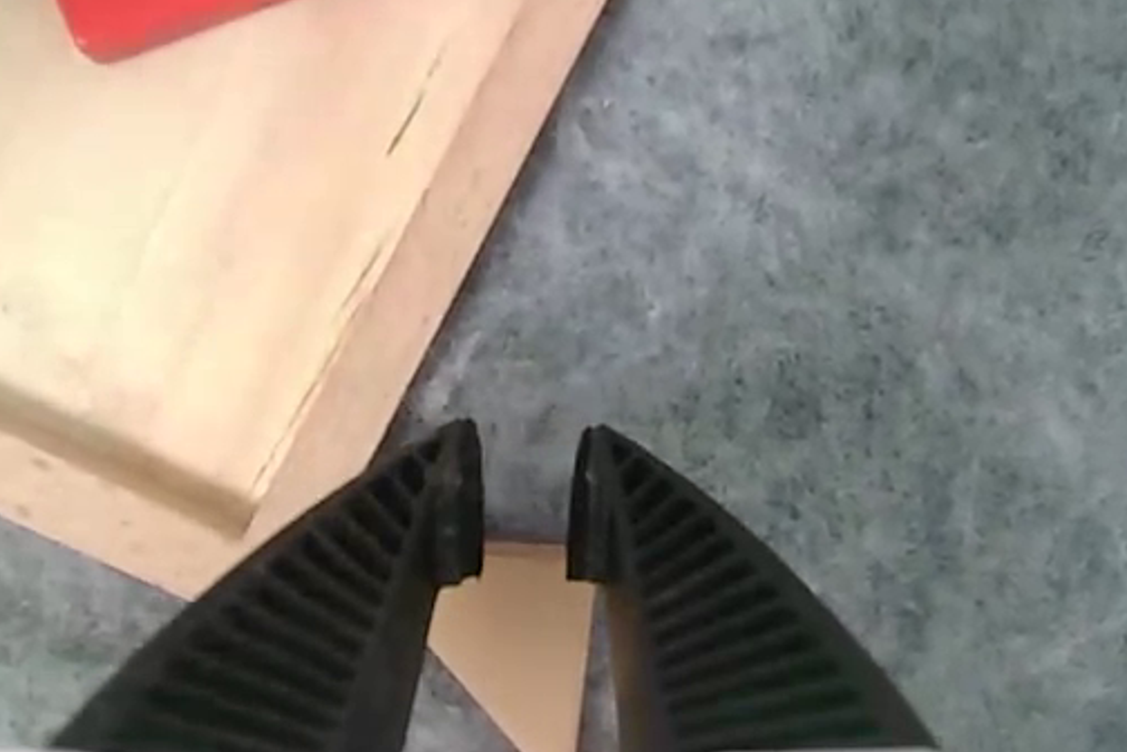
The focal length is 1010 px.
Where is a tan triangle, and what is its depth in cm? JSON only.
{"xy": [510, 632], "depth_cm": 14.2}
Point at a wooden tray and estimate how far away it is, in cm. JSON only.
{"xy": [139, 296], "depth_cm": 13.8}
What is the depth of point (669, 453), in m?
0.150
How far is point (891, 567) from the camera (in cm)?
15.4
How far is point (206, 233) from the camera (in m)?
0.139
